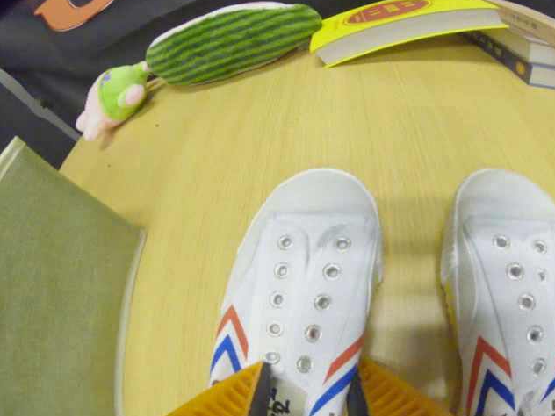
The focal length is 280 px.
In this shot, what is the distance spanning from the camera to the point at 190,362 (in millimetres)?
173

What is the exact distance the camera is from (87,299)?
18.9cm

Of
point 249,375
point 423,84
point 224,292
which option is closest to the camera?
point 249,375

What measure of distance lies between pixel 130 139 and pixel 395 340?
19.94 inches

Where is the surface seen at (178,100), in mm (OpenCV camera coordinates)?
(-178, -227, 452)

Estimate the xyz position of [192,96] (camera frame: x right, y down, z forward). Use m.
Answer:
(-0.146, -0.222, 0.433)

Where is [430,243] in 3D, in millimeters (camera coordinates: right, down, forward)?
(97, 23, 159)

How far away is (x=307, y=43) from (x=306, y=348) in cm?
47.5

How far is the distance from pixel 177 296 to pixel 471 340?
20.9 cm

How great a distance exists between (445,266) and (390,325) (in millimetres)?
51

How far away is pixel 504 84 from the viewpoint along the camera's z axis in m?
0.215

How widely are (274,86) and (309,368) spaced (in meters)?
0.361

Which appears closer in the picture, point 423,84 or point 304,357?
point 304,357

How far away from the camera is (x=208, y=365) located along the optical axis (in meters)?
0.167

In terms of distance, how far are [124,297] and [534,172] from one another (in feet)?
1.253

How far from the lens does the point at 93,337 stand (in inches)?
7.15

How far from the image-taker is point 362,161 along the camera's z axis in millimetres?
217

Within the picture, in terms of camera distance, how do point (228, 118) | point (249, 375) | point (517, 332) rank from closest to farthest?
point (517, 332) → point (249, 375) → point (228, 118)

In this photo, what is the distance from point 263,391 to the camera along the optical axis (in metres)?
0.094

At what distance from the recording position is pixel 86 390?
0.485 feet

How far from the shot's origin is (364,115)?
9.84 inches

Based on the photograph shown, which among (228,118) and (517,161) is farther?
(228,118)

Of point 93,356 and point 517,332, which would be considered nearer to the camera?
point 517,332
